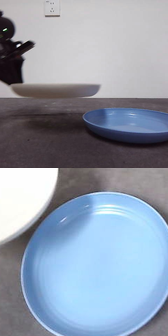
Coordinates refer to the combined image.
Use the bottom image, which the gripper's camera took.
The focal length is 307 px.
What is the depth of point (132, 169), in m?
0.470
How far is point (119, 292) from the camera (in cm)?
37.3
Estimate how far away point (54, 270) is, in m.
0.407
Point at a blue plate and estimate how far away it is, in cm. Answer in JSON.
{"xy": [100, 266], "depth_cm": 39.6}
